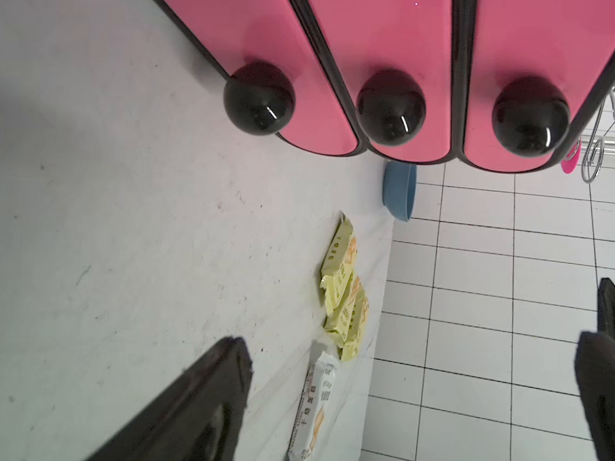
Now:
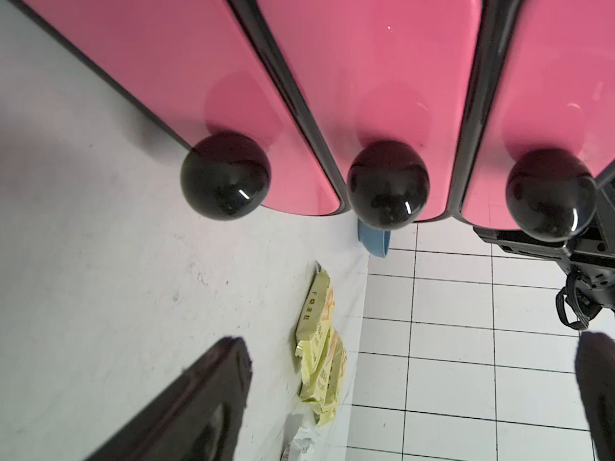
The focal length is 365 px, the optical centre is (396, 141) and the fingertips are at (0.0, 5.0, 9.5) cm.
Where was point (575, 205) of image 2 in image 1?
[549, 124]
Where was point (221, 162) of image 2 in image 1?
[254, 85]
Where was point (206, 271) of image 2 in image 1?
[244, 191]
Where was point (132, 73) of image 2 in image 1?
[186, 2]
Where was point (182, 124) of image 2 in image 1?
[224, 55]
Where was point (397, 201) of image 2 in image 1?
[397, 119]
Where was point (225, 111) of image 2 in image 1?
[259, 44]
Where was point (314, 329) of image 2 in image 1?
[337, 268]
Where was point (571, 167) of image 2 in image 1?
[548, 93]
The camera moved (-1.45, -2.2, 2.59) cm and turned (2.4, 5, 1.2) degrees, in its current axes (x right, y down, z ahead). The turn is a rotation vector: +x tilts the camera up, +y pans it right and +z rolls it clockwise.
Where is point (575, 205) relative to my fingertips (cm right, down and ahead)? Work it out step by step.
Match in image 1: (549, 124)
Lens distortion: small, but non-square pixels can throw off triangulation
Estimated depth ≈ 11.0 cm
Right of the camera = (x − centre x) × depth / focal length = (575 − 396) × 11.0 / 365 = 5.4 cm
Down from the camera = (y − centre y) × depth / focal length = (205 − 141) × 11.0 / 365 = 1.9 cm
Offset = (right, down, depth) − fingertips = (5.4, 1.9, 11.0) − (0.0, 5.0, 9.5) = (5.4, -3.1, 1.5) cm
Between the fingers? no
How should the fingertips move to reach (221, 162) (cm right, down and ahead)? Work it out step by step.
Match in image 1: (254, 85)
Lens distortion: small, but non-square pixels can throw off triangulation
Estimated depth ≈ 11.6 cm
Right of the camera = (x − centre x) × depth / focal length = (221 − 396) × 11.6 / 365 = -5.6 cm
Down from the camera = (y − centre y) × depth / focal length = (162 − 141) × 11.6 / 365 = 0.7 cm
Offset = (right, down, depth) − fingertips = (-5.6, 0.7, 11.6) − (0.0, 5.0, 9.5) = (-5.6, -4.3, 2.1) cm
Between the fingers? no
